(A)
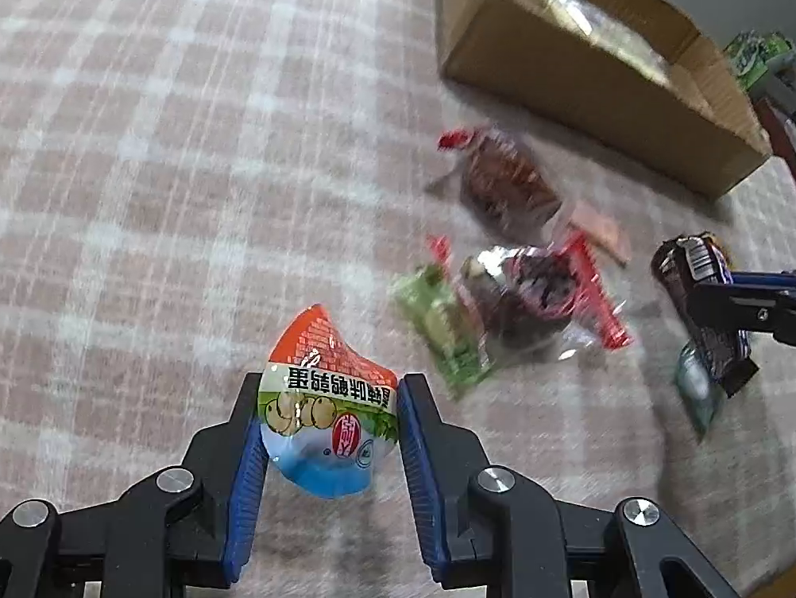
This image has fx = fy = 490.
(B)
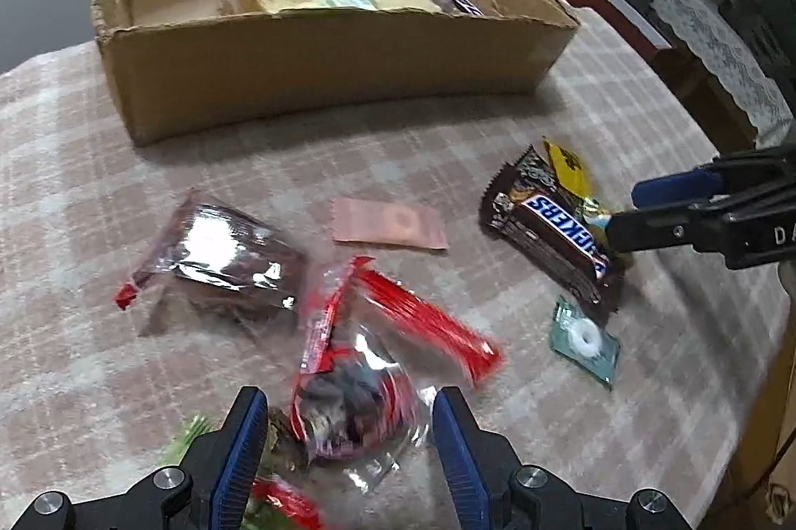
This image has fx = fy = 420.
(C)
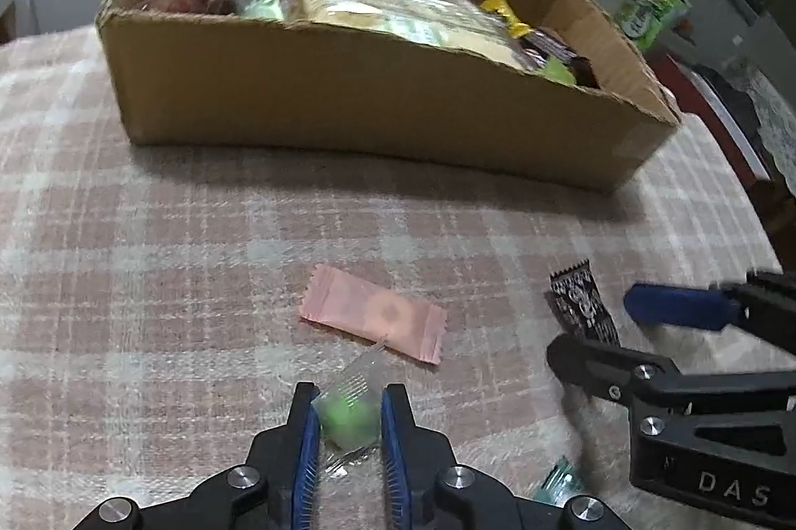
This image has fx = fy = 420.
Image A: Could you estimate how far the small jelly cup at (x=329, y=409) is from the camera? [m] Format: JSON {"answer_m": 0.11}
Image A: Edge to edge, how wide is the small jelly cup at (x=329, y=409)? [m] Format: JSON {"answer_m": 0.03}
